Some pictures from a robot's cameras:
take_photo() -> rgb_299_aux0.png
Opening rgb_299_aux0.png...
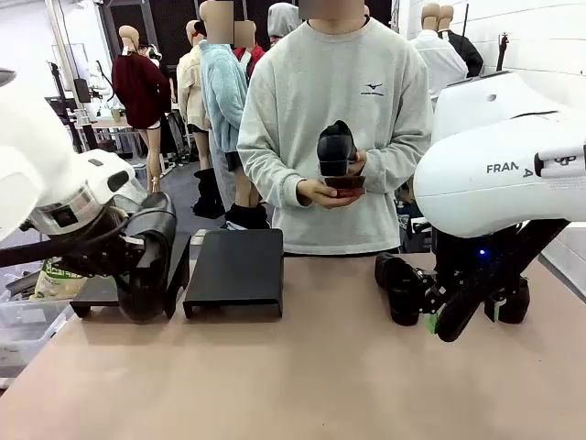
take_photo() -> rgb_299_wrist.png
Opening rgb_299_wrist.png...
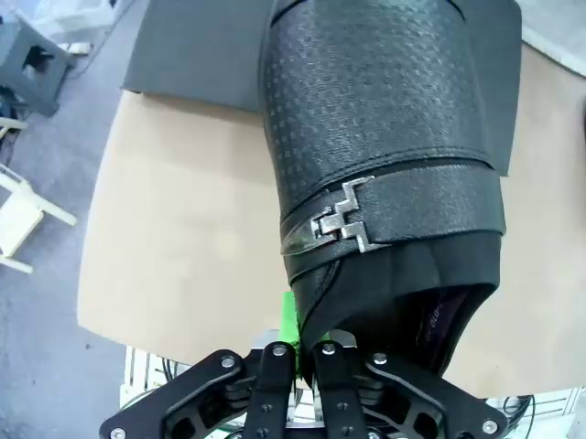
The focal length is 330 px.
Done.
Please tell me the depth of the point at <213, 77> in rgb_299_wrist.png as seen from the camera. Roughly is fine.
333 mm
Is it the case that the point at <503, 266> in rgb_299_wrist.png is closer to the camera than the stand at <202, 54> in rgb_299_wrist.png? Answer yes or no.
no
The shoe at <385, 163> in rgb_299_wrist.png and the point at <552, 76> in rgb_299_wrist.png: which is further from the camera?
the point at <552, 76> in rgb_299_wrist.png
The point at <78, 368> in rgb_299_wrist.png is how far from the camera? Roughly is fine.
1212 mm
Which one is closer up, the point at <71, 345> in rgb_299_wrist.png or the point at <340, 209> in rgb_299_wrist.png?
the point at <340, 209> in rgb_299_wrist.png
